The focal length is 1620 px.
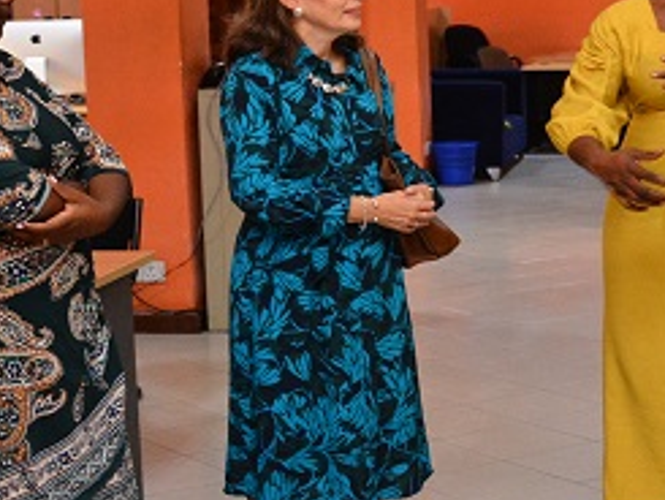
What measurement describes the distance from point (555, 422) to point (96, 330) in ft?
8.54

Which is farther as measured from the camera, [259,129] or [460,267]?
[460,267]

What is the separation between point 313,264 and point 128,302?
83cm

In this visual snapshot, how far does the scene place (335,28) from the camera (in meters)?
3.66

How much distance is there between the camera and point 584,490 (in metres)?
4.74

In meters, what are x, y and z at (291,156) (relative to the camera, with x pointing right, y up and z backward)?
(-0.09, 0.21, -3.61)

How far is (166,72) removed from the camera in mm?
6848

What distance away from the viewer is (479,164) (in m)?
12.2

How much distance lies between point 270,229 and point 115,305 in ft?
2.28

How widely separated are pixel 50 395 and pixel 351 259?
32.3 inches

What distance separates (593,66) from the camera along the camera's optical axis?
3722mm

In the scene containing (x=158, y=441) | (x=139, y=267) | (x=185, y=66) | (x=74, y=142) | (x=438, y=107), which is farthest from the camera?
(x=438, y=107)

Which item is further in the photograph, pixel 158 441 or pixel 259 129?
pixel 158 441

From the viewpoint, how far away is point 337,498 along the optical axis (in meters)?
3.74

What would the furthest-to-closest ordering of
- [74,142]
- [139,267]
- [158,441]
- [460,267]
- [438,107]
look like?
1. [438,107]
2. [460,267]
3. [158,441]
4. [139,267]
5. [74,142]

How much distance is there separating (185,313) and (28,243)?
4.12 m

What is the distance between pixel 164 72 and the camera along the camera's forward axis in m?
6.85

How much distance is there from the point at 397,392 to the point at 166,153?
11.0 ft

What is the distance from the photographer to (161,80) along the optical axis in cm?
686

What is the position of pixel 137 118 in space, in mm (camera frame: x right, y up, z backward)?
(-810, 555, -6911)

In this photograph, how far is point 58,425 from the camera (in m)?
3.15

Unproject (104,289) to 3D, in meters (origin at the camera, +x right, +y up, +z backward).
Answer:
(-0.56, -0.09, -4.13)

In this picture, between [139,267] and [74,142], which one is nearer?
[74,142]
